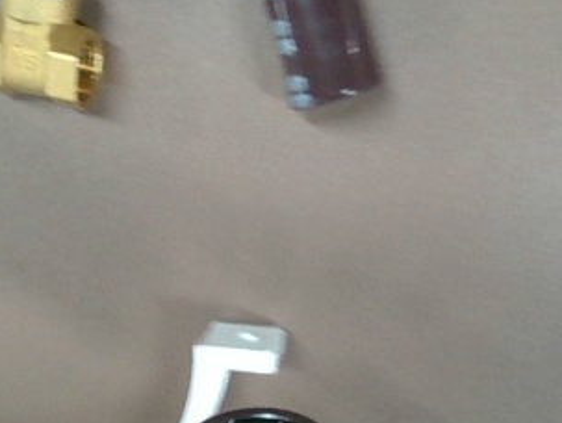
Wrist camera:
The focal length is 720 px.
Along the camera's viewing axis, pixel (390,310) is 9.9 in out.
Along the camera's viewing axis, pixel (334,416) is 10.2 in out.
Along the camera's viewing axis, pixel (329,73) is 8.4 in out.
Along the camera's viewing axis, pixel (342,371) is 10.1 in out.
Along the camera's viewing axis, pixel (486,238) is 9.6 in out.
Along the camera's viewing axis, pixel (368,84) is 8.5 in out.
